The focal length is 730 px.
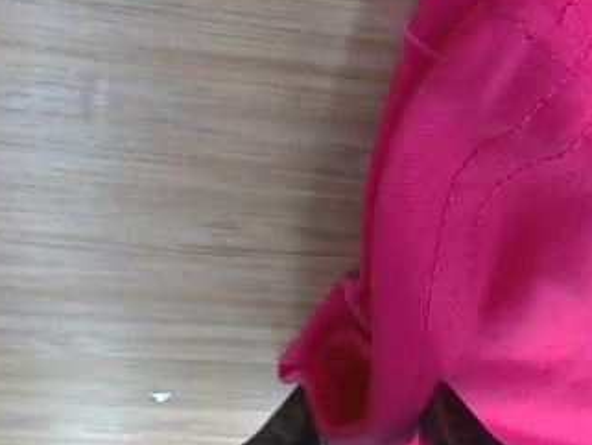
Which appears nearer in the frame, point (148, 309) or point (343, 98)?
point (343, 98)

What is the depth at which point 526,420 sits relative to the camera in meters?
0.145

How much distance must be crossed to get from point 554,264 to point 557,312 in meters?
0.011

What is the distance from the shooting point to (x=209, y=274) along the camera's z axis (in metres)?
0.134

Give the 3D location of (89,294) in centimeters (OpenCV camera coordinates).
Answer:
(-3.7, 1.3, 13.6)

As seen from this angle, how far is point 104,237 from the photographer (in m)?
0.130

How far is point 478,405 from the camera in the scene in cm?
14.3

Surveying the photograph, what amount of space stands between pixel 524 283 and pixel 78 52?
82 mm

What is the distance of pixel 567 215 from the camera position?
0.122 meters

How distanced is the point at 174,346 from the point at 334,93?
2.33 inches

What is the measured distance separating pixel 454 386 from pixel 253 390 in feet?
0.135

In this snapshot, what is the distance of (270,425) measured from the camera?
0.379ft

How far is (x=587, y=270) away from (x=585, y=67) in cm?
3.6

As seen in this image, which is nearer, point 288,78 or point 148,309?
point 288,78

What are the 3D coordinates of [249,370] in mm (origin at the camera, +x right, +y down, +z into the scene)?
(-9, 30, 146)

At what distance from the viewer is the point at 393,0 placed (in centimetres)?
10.9

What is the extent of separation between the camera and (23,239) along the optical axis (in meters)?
0.130

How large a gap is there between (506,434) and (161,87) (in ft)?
0.319

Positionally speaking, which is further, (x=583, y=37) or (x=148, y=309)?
(x=148, y=309)

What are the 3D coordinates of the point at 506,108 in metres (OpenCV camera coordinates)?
(0.033, -0.018, 0.113)

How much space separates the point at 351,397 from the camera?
0.135 meters
